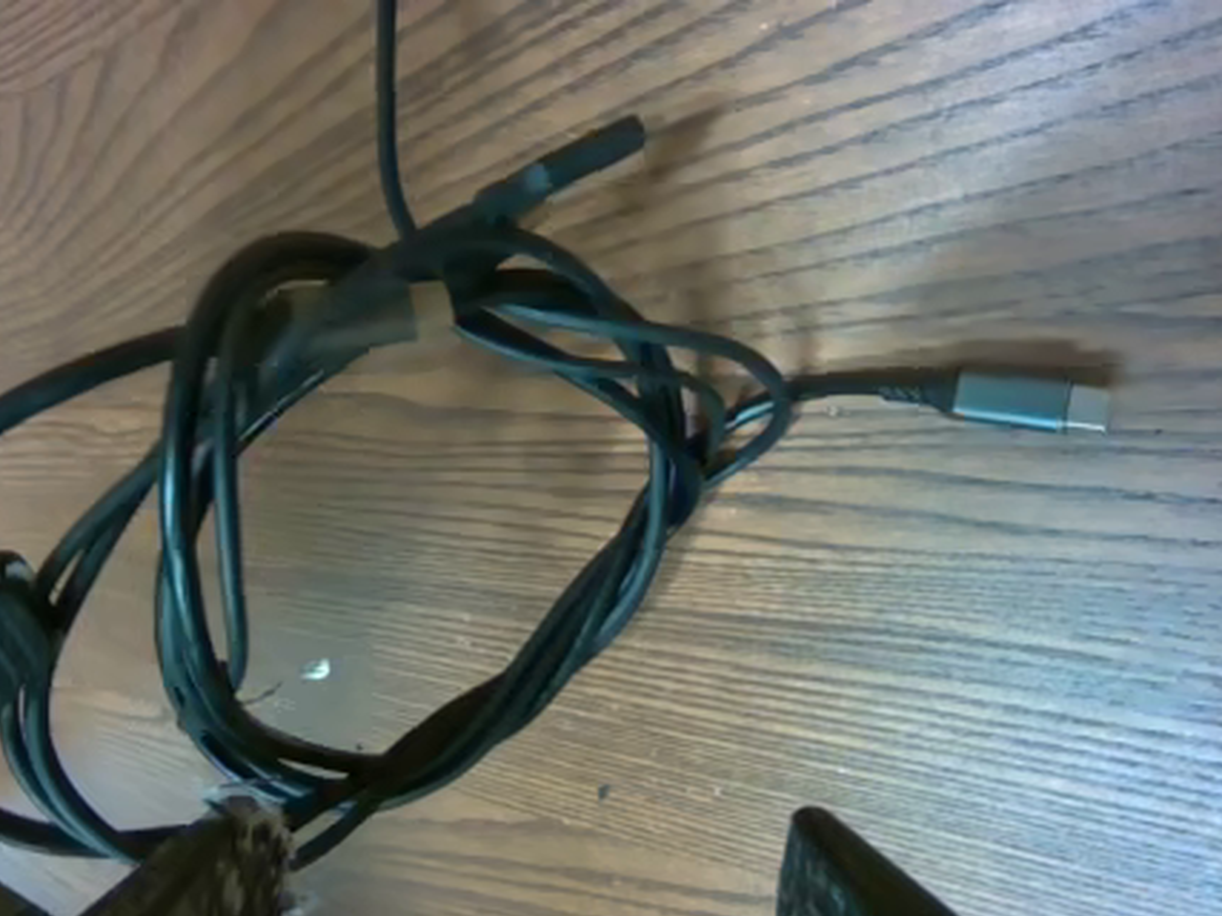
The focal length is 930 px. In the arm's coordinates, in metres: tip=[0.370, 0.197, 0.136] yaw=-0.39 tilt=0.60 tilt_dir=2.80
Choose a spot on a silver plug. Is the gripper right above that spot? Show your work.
Silver plug: pixel (1034, 402)
Where the gripper would land: (919, 430)
Gap right in the image ≈ 0.020 m
Gap up in the image ≈ 0.012 m
Image right, in the arm's axes = (cos(yaw), sin(yaw)) = (cos(-0.39), sin(-0.39)) = (0.925, -0.380)
Image up, in the arm's axes = (-sin(yaw), cos(yaw)) = (0.380, 0.925)
Move = gap right × image right + gap up × image up = 0.020 × (0.925, -0.380) + 0.012 × (0.380, 0.925) = (0.023, 0.004) m
Goal = tip + move = (0.370, 0.197) + (0.023, 0.004) = (0.393, 0.201) m
Length of the move = √(0.023² + 0.004²) = 0.023 m
Lined up (within 0.02 m)? 0.023 ≥ 0.02, so no
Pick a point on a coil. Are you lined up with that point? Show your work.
Coil: pixel (622, 585)
Where the gripper would land: (919, 430)
Gap right in the image ≈ -0.060 m
Gap up in the image ≈ -0.047 m
Image right, in the arm's axes = (cos(yaw), sin(yaw)) = (cos(-0.39), sin(-0.39)) = (0.925, -0.380)
Image up, in the arm's axes = (-sin(yaw), cos(yaw)) = (0.380, 0.925)
Move = gap right × image right + gap up × image up = -0.060 × (0.925, -0.380) + (-0.047) × (0.380, 0.925) = (-0.073, -0.021) m
Goal = tip + move = (0.370, 0.197) + (-0.073, -0.021) = (0.297, 0.176) m
Length of the move = √((-0.073)² + (-0.021)²) = 0.076 m
Lined up (within 0.02 m)? 0.076 ≥ 0.02, so no
